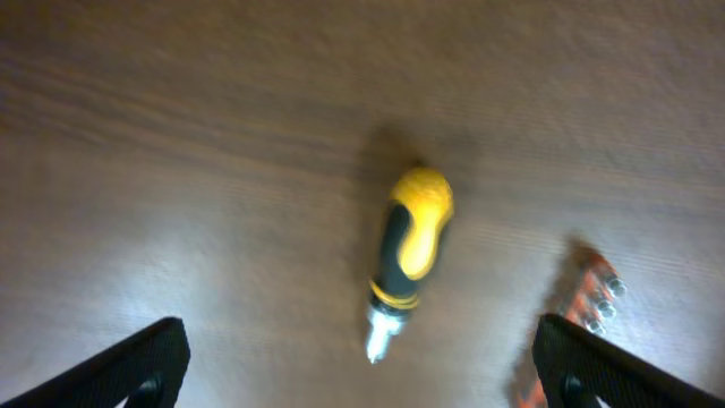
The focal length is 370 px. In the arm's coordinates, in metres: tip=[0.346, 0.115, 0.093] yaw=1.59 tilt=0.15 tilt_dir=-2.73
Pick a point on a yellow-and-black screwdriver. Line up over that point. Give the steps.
Yellow-and-black screwdriver: at (421, 197)
Where the gripper would land: (374, 207)
Error right in the picture ≈ 0.022 m
Error up in the picture ≈ 0.015 m
Picture right, in the arm's axes = (cos(yaw), sin(yaw)) = (cos(1.59), sin(1.59)) = (-0.019, 1.000)
Picture up, in the arm's axes = (-sin(yaw), cos(yaw)) = (-1.000, -0.019)
Move = error right · picture right + error up · picture up = 0.022 · (-0.019, 1.000) + 0.015 · (-1.000, -0.019) = (-0.015, 0.022) m
Target = tip + move = (0.346, 0.115) + (-0.015, 0.022) = (0.331, 0.137) m
Length of the move = √((-0.015)² + 0.022²) = 0.027 m
Lined up before the move (within 0.02 m)? 0.027 ≥ 0.02, so no
